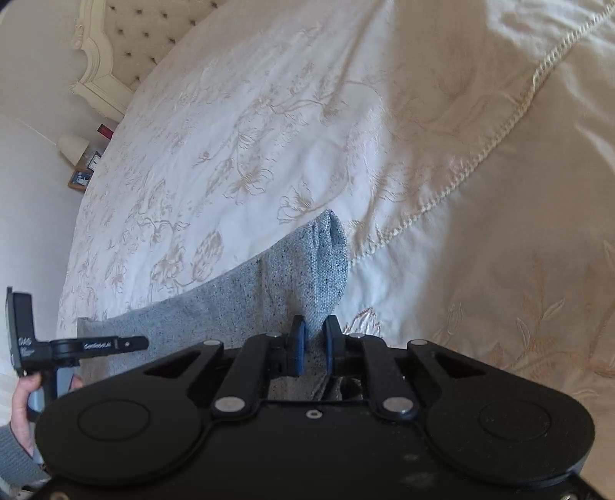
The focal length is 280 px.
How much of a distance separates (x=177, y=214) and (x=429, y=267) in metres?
0.380

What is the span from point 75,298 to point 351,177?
0.873 metres

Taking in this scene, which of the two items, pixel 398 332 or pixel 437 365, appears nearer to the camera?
pixel 437 365

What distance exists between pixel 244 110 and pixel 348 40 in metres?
0.206

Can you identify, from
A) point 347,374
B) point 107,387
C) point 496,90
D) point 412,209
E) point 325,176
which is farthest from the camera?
point 325,176

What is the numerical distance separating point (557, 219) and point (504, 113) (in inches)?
3.02

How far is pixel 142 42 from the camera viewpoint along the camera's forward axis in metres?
1.155

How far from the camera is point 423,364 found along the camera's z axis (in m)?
0.073

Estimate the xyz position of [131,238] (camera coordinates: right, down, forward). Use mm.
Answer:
(-368, -26, 477)

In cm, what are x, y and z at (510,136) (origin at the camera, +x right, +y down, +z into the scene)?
(11.8, -7.0, 13.5)

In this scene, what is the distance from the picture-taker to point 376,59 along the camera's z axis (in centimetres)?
26.9

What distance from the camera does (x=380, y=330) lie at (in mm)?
186

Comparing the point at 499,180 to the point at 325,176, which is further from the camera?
the point at 325,176

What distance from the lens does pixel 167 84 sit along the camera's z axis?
1.013m

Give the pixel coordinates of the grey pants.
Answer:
[230, 303]

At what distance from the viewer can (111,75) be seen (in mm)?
1244

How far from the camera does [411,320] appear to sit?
180 mm

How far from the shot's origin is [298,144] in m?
0.317
